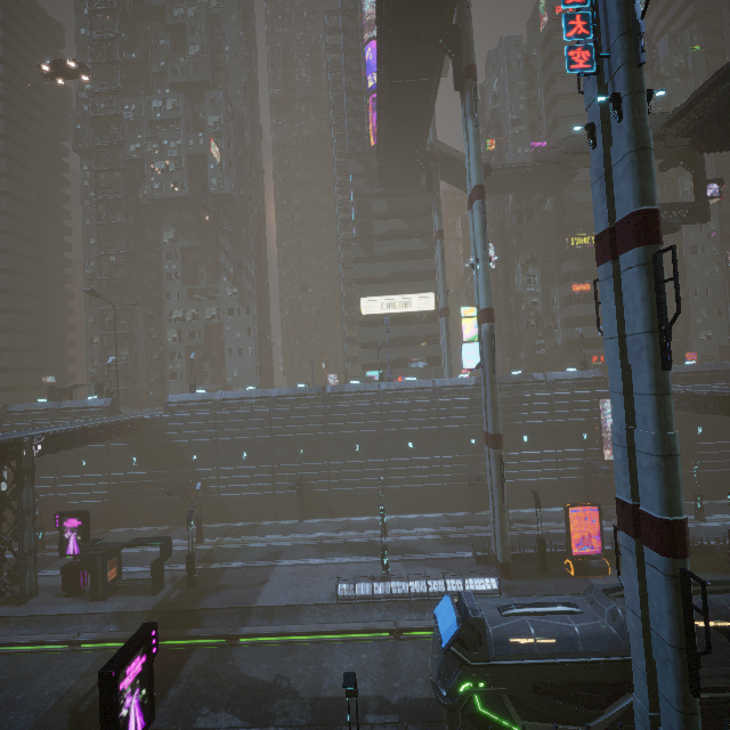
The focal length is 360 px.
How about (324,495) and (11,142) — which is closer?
(324,495)

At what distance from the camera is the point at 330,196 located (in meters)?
79.8

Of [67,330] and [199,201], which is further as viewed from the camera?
[67,330]

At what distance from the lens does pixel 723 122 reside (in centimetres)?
2155

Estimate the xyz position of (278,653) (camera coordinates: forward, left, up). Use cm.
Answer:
(2145, 506, -1693)

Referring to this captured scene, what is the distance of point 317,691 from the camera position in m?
18.6

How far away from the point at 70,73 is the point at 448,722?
58854 mm

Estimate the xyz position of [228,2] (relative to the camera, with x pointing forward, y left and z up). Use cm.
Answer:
(5588, 2087, 5544)

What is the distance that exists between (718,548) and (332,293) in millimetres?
68280

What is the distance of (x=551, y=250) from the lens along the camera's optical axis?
51.4m

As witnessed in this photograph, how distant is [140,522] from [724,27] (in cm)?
10204

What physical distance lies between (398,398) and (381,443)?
5.09 metres

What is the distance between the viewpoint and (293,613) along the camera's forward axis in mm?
24000

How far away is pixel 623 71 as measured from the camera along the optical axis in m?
11.0

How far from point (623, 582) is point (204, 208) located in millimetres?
56491

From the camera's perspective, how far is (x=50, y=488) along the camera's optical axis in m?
39.9

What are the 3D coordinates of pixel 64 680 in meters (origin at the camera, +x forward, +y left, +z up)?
(20.36, 16.76, -17.59)

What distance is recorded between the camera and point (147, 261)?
181 ft

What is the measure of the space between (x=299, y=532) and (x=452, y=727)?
76.5 feet

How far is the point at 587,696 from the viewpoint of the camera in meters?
14.3

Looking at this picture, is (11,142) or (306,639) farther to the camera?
(11,142)

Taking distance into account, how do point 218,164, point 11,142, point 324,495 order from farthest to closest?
1. point 11,142
2. point 218,164
3. point 324,495

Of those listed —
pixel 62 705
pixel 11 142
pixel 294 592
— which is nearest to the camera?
pixel 62 705
